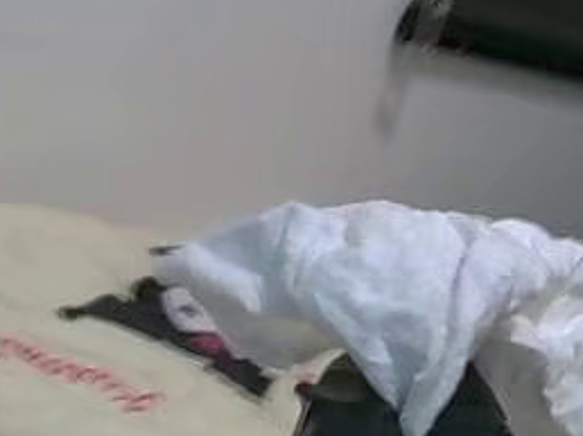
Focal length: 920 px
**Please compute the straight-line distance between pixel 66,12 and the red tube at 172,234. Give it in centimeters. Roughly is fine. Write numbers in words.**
can't see any red tube

